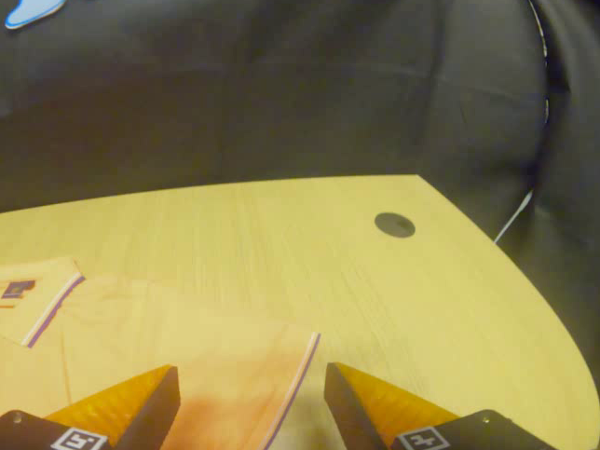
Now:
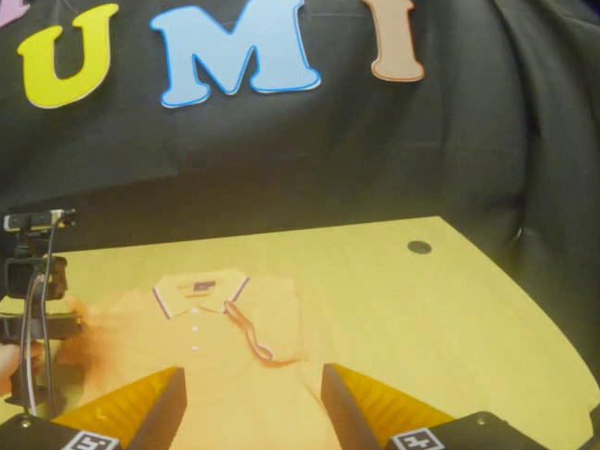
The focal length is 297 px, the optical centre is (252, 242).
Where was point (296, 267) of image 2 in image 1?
[163, 262]
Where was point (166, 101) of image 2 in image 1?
[11, 21]
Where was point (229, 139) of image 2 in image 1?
[83, 53]
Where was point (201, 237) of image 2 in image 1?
[53, 205]
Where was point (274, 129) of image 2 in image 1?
[151, 31]
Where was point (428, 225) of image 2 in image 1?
[402, 187]
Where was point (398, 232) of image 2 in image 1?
[359, 195]
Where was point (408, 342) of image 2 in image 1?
hidden
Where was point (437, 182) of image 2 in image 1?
[419, 127]
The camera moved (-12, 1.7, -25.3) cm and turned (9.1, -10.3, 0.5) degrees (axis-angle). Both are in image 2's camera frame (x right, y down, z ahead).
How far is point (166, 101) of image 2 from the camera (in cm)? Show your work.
In image 1: (11, 21)
Lens distortion: too large to triangulate
Depth ≈ 55.0 cm
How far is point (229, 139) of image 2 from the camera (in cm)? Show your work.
In image 1: (83, 53)
Lens distortion: too large to triangulate
Depth ≈ 59.1 cm
